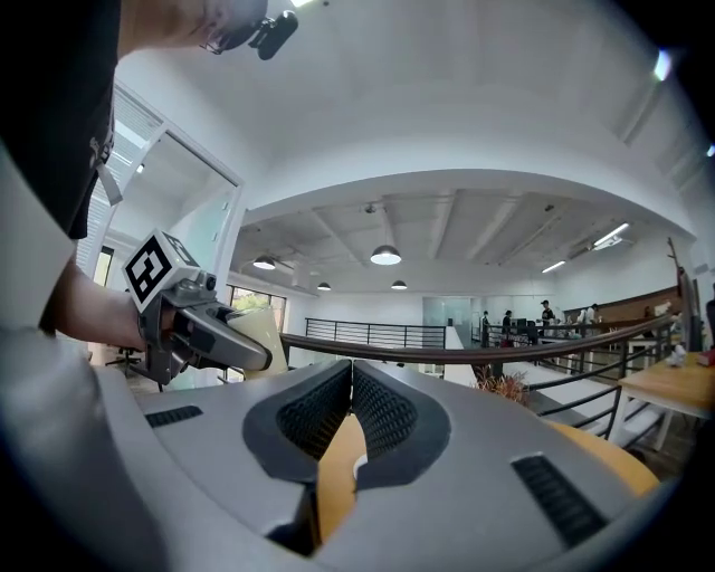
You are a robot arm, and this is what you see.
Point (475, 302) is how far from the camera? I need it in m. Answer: The camera is separated from point (475, 302) by 5.96 m.
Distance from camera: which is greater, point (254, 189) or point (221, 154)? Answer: Between point (254, 189) and point (221, 154), the one lying at greater depth is point (254, 189).
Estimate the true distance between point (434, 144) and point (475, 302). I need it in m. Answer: The estimated distance from point (475, 302) to point (434, 144) is 6.67 m.
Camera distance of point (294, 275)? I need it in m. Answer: Relative to the camera, point (294, 275) sits at a depth of 4.56 m.
